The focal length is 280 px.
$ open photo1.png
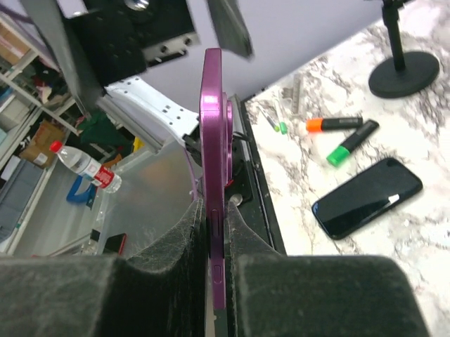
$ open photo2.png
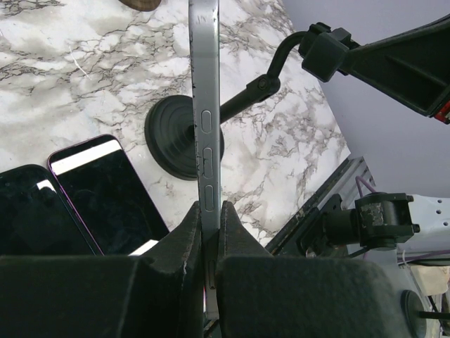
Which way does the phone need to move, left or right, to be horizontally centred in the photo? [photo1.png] left
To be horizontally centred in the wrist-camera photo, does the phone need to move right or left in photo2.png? right
